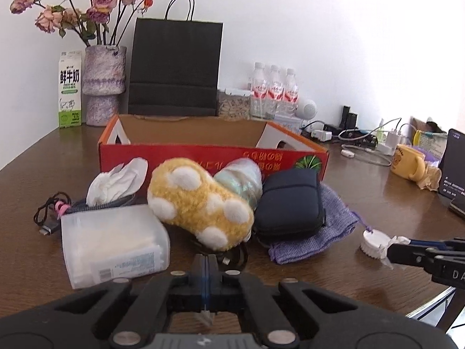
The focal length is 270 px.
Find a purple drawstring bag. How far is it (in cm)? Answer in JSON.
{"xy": [313, 239], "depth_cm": 24.3}
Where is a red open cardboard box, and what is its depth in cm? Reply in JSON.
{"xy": [207, 157], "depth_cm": 32.7}
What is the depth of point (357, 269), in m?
0.236
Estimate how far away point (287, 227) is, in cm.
23.7
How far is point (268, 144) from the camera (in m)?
0.540
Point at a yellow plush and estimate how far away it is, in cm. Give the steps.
Location: (200, 207)
Opposite edges: (152, 172), (243, 241)
Span in pixels = √((243 − 152)² + (241 − 172)²) = 114 px
Actual span ≈ 10.2 cm
Distance = focal length × actual span / span in pixels = 270 × 10.2 / 114 = 24.2 cm
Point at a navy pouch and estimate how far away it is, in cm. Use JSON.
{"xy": [290, 200], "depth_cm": 26.4}
